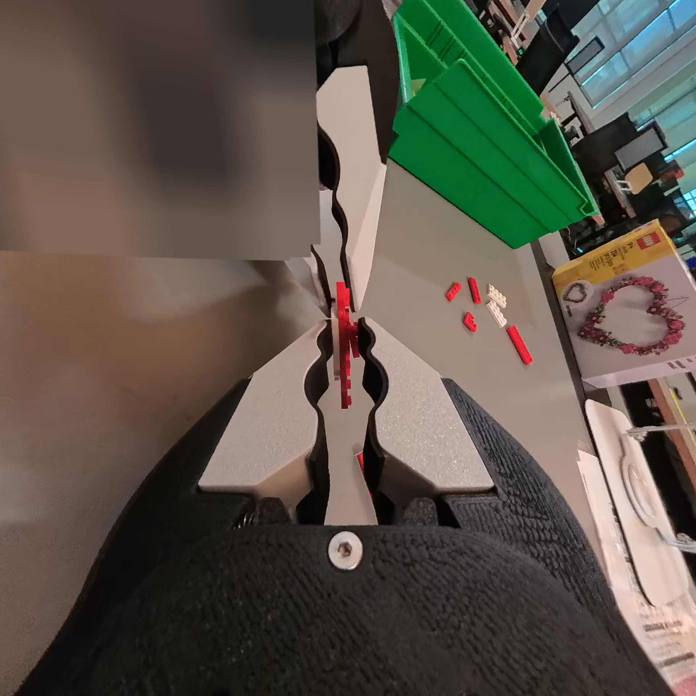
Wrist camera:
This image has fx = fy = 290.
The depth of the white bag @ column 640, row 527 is 36 cm.
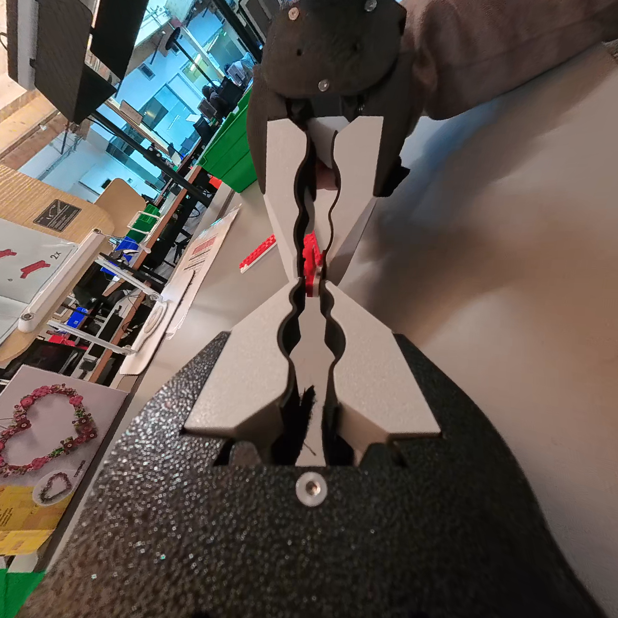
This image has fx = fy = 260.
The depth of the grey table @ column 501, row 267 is 14 cm.
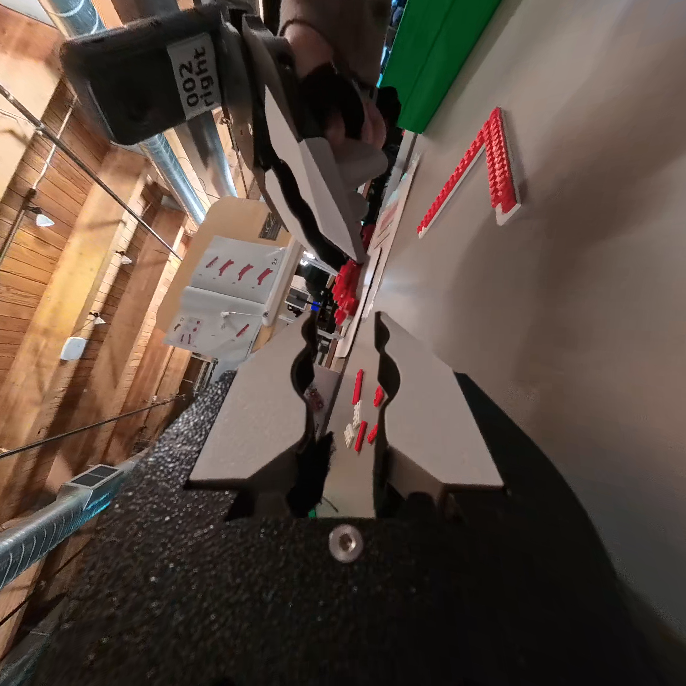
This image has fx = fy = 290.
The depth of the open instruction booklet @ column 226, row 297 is 56 cm.
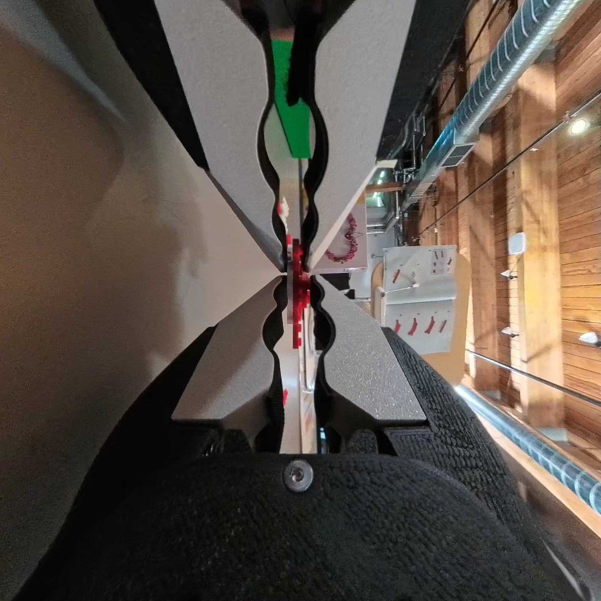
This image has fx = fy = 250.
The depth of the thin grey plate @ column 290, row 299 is 14 cm.
